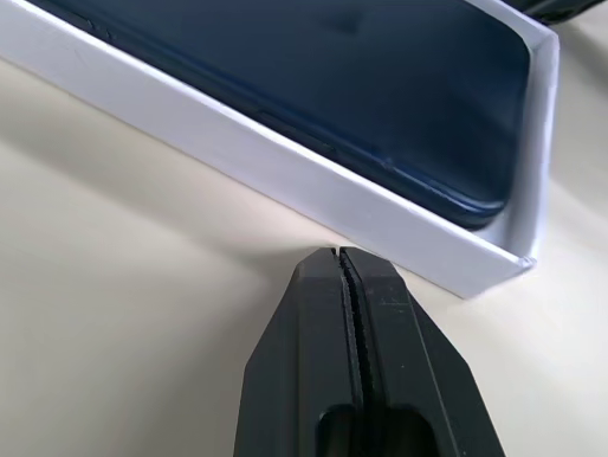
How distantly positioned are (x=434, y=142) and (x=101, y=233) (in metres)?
0.075

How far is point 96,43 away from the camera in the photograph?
0.291ft

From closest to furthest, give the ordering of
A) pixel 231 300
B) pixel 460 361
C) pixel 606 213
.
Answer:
pixel 460 361, pixel 231 300, pixel 606 213

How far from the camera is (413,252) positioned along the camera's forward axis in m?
0.100

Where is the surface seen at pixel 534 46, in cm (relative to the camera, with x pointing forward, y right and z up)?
(14.7, 7.3, 5.8)

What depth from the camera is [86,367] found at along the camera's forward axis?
80 millimetres

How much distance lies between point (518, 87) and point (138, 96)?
0.102 m

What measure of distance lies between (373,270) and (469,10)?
0.109 m

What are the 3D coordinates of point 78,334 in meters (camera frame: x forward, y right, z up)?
(0.083, -0.041, -0.019)

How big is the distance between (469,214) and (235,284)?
0.053 metres

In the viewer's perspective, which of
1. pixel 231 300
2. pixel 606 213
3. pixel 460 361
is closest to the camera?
pixel 460 361

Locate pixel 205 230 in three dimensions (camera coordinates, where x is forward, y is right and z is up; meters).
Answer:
(0.099, -0.021, -0.001)

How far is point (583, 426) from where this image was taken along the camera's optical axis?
0.099m

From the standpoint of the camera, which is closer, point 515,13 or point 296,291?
point 296,291

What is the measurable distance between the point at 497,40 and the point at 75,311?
13.8 centimetres

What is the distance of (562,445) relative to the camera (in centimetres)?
9.6

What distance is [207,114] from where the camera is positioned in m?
0.093

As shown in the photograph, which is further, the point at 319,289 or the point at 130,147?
the point at 130,147

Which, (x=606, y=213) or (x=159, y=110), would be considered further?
(x=606, y=213)

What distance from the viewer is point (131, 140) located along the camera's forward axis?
102mm

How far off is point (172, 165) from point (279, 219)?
2.7 cm

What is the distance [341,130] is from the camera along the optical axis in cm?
10.1

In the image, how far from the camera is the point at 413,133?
0.106 meters
